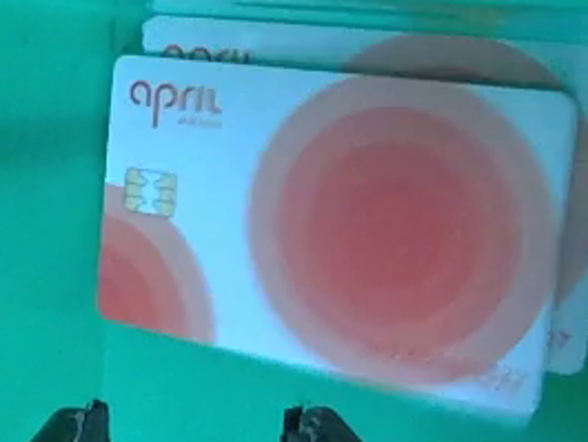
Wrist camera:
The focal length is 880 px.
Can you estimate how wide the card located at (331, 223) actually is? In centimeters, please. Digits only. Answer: 5.2
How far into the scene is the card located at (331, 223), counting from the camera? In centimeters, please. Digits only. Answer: 15.4
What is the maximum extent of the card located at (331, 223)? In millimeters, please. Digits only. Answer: 82
